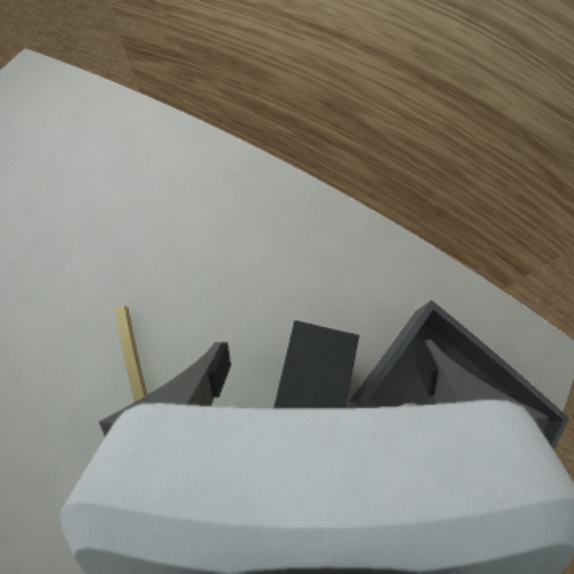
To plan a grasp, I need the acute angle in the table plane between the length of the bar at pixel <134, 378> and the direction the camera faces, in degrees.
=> Roughly 22°
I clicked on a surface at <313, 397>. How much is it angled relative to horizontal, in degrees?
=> Roughly 0°
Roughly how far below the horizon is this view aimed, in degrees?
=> Roughly 72°
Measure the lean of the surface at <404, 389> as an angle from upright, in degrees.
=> Roughly 90°
